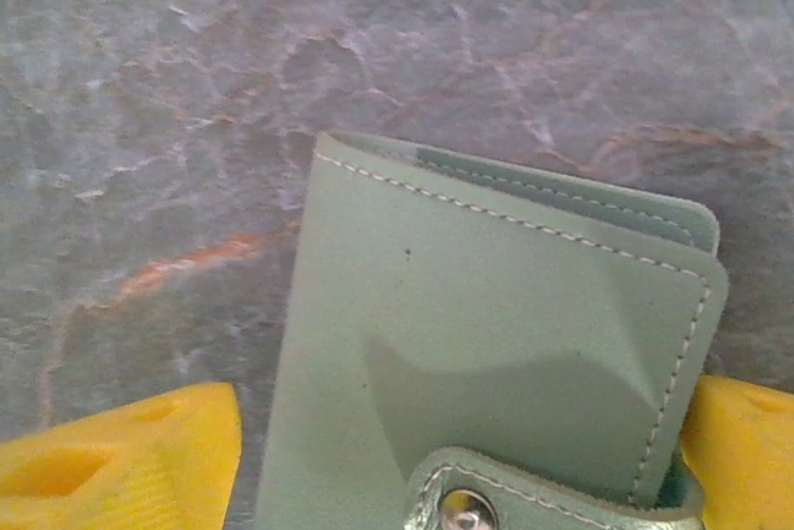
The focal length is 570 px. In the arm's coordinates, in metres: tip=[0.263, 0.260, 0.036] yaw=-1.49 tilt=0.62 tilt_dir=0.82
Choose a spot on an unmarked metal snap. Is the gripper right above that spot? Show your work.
Unmarked metal snap: pixel (467, 517)
Where the gripper would land: (457, 404)
Gap right in the image: about 0.008 m
Gap up in the image: about -0.008 m
Image right, in the arm's axes = (cos(yaw), sin(yaw)) = (cos(-1.49), sin(-1.49)) = (0.081, -0.997)
Image up, in the arm's axes = (-sin(yaw), cos(yaw)) = (0.997, 0.081)
Move = gap right * image right + gap up * image up = 0.008 * (0.081, -0.997) + (-0.008) * (0.997, 0.081) = (-0.007, -0.009) m
Goal = tip + move = (0.263, 0.260) + (-0.007, -0.009) = (0.256, 0.251) m
Length of the move = sqrt((-0.007)^2 + (-0.009)^2) = 0.011 m
Lined up (within 0.02 m)? 0.011 < 0.02, so yes
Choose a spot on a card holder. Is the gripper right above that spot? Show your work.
Card holder: pixel (478, 327)
Where the gripper would land: (457, 404)
Gap right in the image: about 0.007 m
Gap up in the image: about 0.016 m
Image right, in the arm's axes = (cos(yaw), sin(yaw)) = (cos(-1.49), sin(-1.49)) = (0.081, -0.997)
Image up, in the arm's axes = (-sin(yaw), cos(yaw)) = (0.997, 0.081)
Move = gap right * image right + gap up * image up = 0.007 * (0.081, -0.997) + 0.016 * (0.997, 0.081) = (0.017, -0.006) m
Goal = tip + move = (0.263, 0.260) + (0.017, -0.006) = (0.280, 0.254) m
Length of the move = sqrt(0.017^2 + (-0.006)^2) = 0.018 m
Lined up (within 0.02 m)? 0.018 < 0.02, so yes
